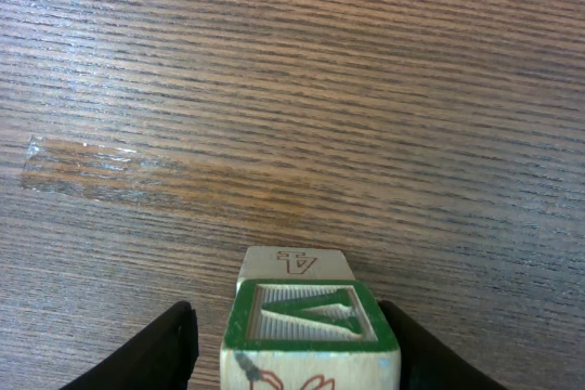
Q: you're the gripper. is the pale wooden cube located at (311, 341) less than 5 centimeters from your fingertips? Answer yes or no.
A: Yes
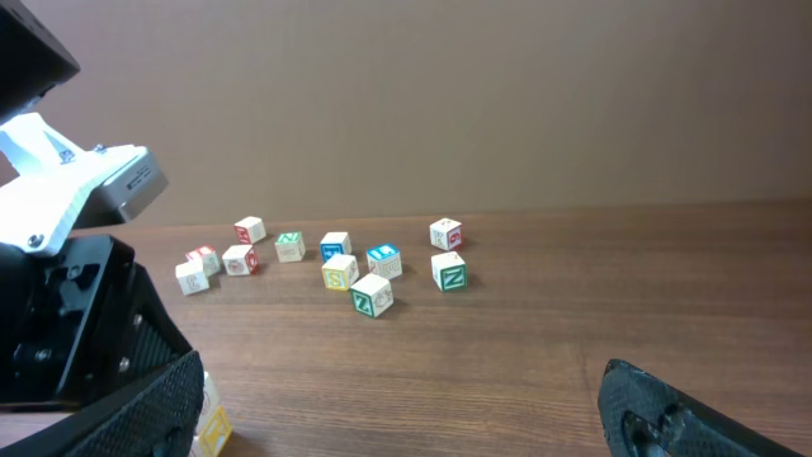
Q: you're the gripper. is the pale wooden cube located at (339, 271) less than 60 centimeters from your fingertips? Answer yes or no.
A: Yes
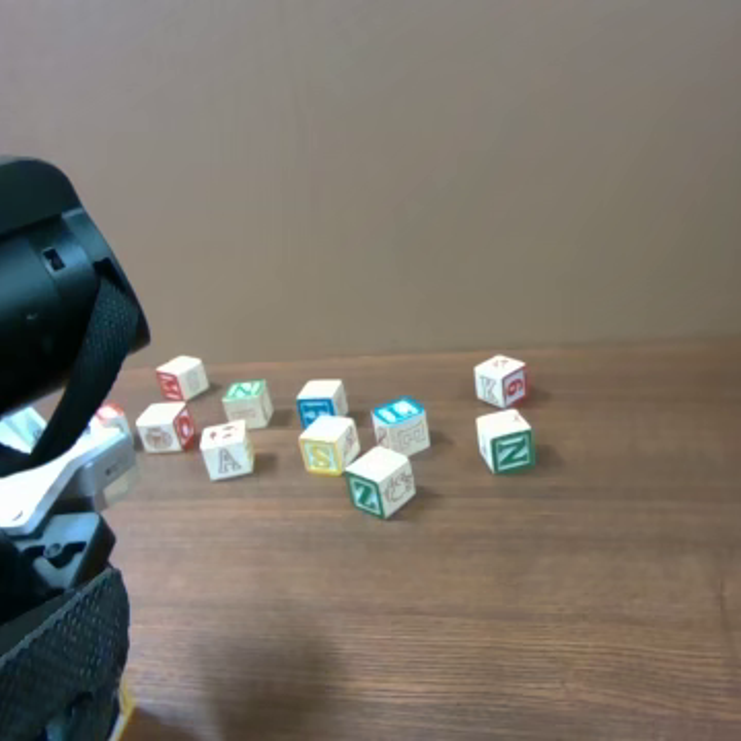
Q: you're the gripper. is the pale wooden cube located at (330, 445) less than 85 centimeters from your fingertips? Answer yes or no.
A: Yes
